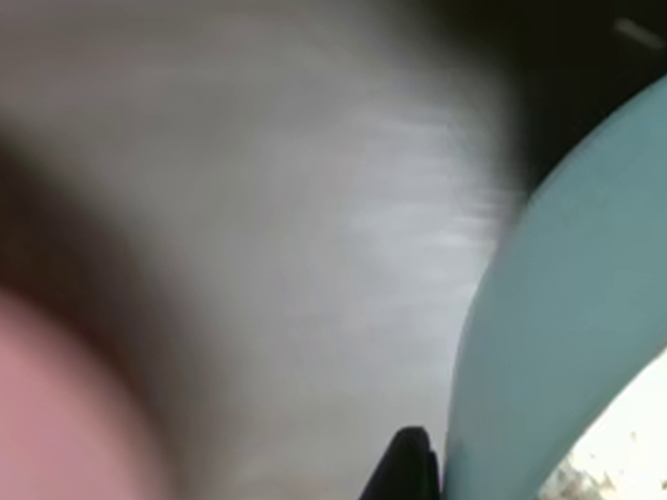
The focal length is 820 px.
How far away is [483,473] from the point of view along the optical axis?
75 millimetres

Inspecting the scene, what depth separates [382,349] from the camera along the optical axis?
0.146m

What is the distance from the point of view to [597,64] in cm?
11.1

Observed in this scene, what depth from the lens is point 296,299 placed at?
0.476ft

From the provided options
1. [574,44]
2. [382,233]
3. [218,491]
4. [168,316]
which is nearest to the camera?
[574,44]

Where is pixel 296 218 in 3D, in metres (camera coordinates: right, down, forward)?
(-0.005, -0.005, 0.136)

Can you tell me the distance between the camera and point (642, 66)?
10.9 centimetres

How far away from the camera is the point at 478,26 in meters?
0.112

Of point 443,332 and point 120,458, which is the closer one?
point 443,332

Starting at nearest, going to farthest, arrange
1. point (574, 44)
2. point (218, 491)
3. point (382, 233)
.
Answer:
point (574, 44)
point (382, 233)
point (218, 491)

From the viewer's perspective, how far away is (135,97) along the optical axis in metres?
0.132

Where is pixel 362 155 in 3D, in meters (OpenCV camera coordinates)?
(0.005, -0.015, 0.128)

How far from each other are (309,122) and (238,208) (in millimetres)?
21

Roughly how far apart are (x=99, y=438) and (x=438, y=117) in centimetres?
8.8

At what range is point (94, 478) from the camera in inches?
6.01

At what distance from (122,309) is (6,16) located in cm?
5.4

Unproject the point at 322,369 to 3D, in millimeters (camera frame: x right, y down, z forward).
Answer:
(-1, 21, 152)

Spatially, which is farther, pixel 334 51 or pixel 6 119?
pixel 6 119

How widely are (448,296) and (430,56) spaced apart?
0.042 m

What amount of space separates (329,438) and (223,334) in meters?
0.029

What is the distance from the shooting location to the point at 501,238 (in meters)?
0.128
